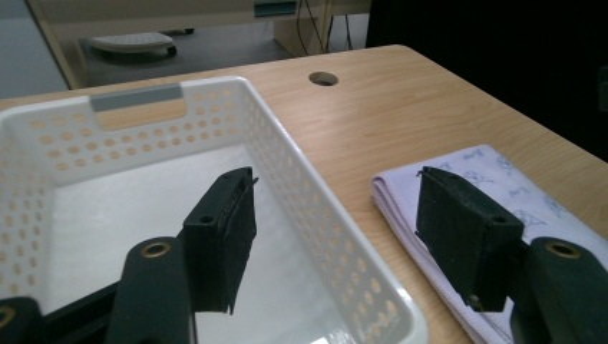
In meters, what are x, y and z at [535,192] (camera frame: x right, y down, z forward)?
(0.237, 0.021, 0.316)

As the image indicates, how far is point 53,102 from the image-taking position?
0.267 m

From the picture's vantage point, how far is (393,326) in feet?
0.575

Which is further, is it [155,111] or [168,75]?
[168,75]

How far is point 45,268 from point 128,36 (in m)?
1.788

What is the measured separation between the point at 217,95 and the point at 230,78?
0.022m

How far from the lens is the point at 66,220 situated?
27.5cm

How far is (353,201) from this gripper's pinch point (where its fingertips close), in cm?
21.5

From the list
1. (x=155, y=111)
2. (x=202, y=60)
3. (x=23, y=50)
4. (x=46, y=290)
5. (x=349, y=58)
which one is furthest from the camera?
(x=202, y=60)

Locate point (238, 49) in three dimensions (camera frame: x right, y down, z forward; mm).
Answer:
(-400, -750, 1893)

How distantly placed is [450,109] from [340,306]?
371mm

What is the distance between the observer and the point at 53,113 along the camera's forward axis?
0.867 ft

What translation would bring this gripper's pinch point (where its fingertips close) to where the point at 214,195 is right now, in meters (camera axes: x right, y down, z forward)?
(-0.033, -0.001, -0.032)

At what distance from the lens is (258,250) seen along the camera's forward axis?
272 mm

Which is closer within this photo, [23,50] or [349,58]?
[349,58]

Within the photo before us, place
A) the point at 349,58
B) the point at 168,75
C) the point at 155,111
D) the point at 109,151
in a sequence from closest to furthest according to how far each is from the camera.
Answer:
the point at 109,151, the point at 155,111, the point at 349,58, the point at 168,75

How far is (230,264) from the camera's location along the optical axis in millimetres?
75

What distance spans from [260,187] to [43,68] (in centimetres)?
127.3

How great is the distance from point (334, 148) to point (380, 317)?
229 mm

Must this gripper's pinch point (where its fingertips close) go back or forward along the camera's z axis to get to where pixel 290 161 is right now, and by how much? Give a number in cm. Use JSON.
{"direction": "forward", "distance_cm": 14.5}

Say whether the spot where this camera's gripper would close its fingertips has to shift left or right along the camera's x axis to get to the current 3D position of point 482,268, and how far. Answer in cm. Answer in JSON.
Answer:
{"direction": "right", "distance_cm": 3.2}

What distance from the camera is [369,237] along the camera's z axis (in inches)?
11.52

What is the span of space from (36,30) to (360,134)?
4.136 ft

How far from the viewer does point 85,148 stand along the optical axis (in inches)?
11.49

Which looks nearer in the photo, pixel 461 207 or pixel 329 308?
pixel 461 207

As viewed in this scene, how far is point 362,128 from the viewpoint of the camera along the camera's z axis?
42.0cm

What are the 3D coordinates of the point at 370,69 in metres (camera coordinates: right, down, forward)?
(0.118, -0.183, 0.554)
